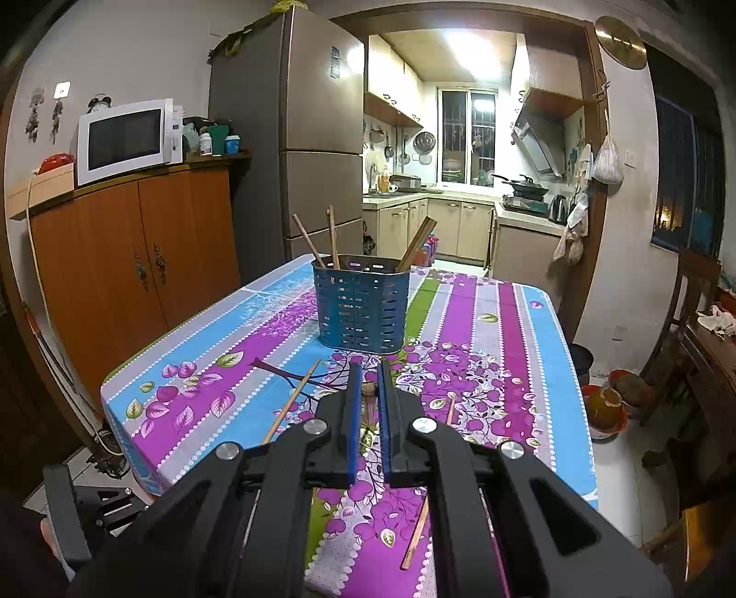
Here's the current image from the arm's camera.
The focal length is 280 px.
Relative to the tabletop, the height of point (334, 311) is 6.9 cm.
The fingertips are 19.5 cm off the tabletop.
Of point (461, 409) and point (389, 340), point (461, 409) is lower.
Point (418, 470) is 21.7 cm above the tabletop.
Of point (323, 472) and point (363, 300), point (363, 300) is lower.
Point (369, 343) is 1.8 cm above the tabletop.
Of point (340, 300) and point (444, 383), point (340, 300) is higher.
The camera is 28.8 cm above the tabletop.
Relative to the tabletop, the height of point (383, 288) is 11.8 cm.
